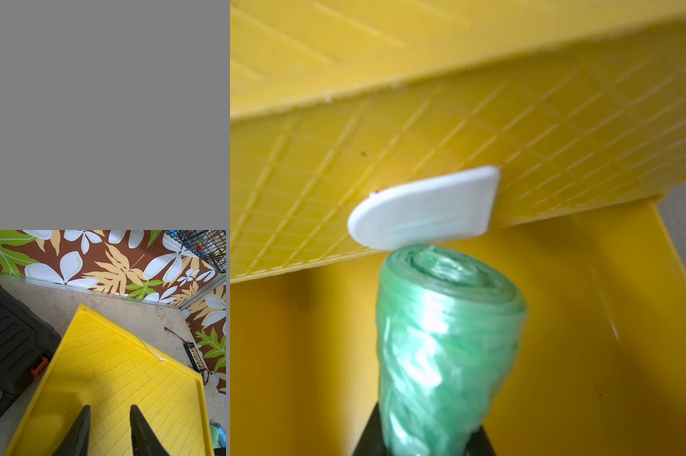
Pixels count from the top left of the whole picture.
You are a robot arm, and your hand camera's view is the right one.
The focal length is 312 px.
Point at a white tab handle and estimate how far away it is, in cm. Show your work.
Location: (424, 208)
Endpoints: (348, 228), (495, 198)
Size in the image = sqrt((495 - 348)**2 + (228 - 198)**2) = 150 px
True size ~ 3.5 cm
Distance from the camera = focal length * true size / size in the image = 312 * 3.5 / 150 = 7.3 cm
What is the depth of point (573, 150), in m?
0.076
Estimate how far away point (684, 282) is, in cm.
12.6
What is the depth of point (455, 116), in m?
0.056
